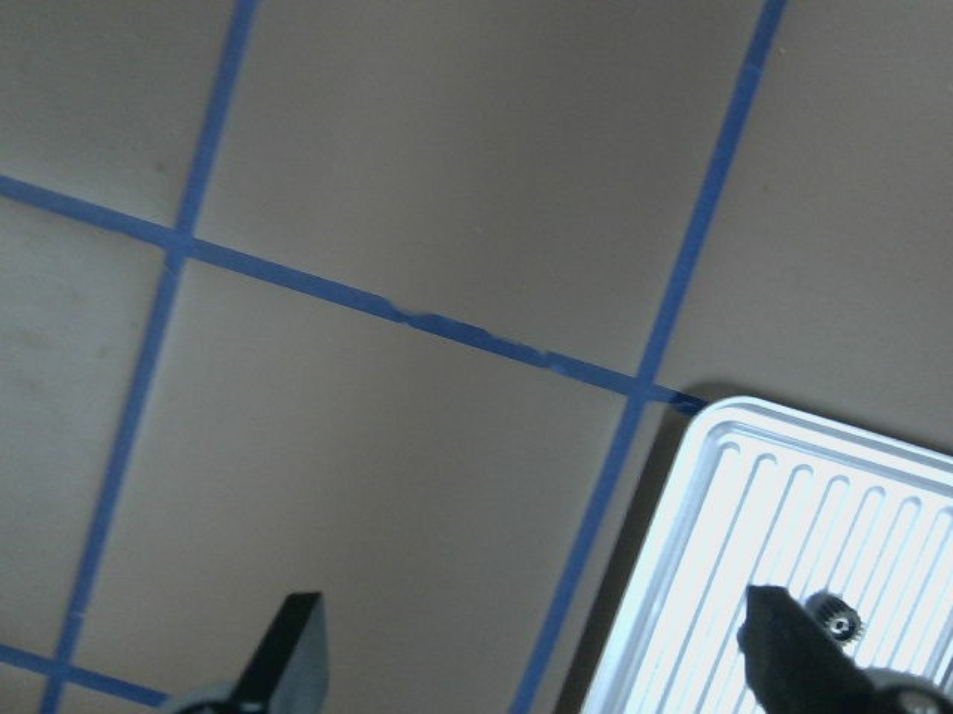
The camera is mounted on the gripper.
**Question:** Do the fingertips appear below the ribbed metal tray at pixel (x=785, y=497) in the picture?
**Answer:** yes

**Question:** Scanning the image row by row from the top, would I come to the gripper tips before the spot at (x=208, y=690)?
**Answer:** yes

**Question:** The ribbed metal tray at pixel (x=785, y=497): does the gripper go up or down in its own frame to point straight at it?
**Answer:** down

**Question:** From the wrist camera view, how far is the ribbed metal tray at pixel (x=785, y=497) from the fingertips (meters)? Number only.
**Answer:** 0.26

